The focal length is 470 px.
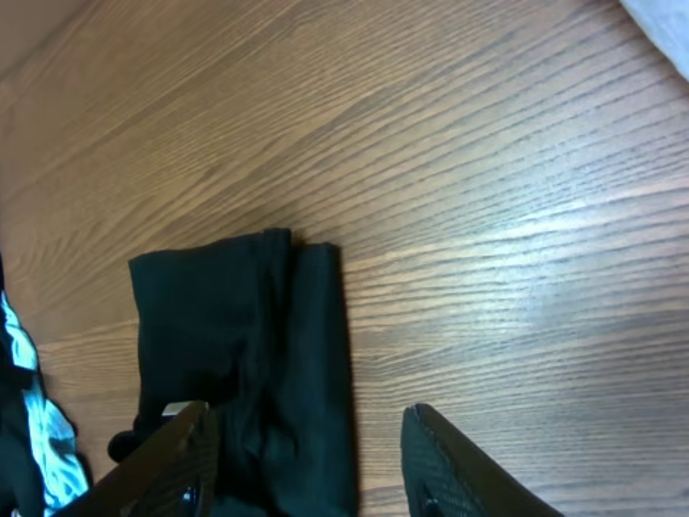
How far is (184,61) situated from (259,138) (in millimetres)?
130

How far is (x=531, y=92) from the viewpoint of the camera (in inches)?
11.98

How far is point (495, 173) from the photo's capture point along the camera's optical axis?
315 mm

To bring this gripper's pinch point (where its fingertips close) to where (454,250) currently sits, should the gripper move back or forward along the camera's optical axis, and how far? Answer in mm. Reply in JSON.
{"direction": "forward", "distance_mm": 233}

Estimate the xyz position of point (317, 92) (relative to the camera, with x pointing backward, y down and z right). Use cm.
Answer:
(-37.6, -13.5, -2.2)

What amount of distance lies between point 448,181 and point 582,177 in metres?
0.081

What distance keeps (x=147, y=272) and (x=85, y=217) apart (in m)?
0.177

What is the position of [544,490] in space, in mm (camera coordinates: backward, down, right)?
(-303, 147, 126)

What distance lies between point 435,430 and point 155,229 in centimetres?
44.6

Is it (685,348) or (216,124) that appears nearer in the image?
(685,348)

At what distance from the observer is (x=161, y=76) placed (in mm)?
461

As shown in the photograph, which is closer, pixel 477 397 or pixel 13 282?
pixel 477 397

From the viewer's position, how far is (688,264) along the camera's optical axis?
26.9 centimetres

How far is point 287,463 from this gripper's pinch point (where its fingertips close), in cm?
30.6

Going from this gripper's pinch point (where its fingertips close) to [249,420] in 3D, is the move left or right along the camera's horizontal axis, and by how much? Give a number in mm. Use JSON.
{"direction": "left", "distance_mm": 68}

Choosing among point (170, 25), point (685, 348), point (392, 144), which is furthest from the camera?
point (170, 25)

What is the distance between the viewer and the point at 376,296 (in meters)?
0.355

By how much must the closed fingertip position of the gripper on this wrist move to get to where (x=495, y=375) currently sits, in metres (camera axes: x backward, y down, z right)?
(-0.222, 0.043, 0.107)

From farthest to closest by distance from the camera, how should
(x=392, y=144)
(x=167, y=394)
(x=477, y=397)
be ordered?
(x=167, y=394) → (x=392, y=144) → (x=477, y=397)

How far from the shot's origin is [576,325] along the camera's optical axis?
0.966 ft

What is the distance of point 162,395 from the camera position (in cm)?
41.6

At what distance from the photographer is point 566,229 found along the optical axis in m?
0.296

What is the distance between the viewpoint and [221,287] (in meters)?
0.378

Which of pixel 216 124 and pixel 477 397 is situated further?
pixel 216 124

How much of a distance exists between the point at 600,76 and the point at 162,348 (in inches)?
15.37

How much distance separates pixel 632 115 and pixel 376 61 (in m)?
0.173

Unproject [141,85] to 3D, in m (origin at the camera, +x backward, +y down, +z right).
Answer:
(-0.477, -0.184, -0.216)
